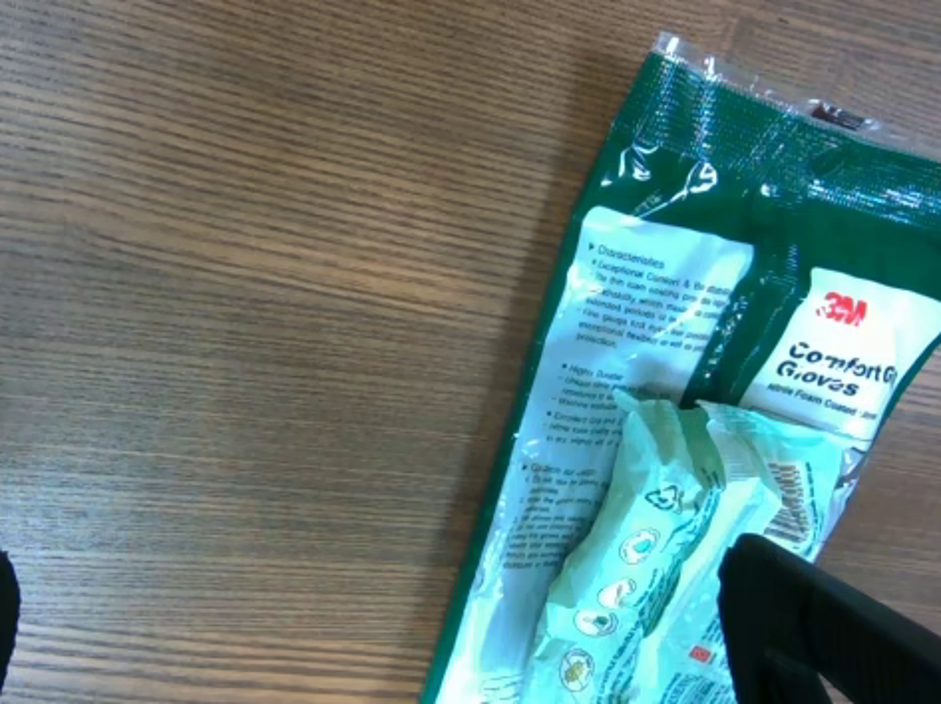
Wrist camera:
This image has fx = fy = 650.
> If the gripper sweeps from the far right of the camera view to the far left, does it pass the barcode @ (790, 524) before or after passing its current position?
Before
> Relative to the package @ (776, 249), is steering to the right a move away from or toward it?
Toward
